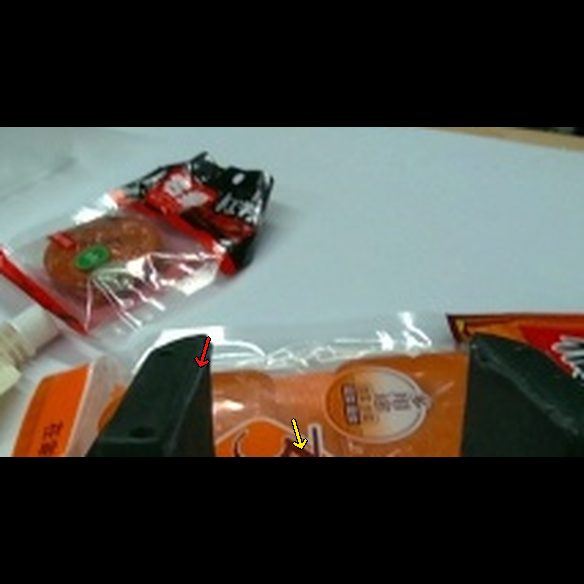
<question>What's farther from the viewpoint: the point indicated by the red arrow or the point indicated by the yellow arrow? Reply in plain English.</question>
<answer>The more distant is the point indicated by the yellow arrow.</answer>
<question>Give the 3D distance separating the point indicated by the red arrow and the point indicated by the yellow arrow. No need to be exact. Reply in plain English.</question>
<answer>It's about 11 cm.</answer>
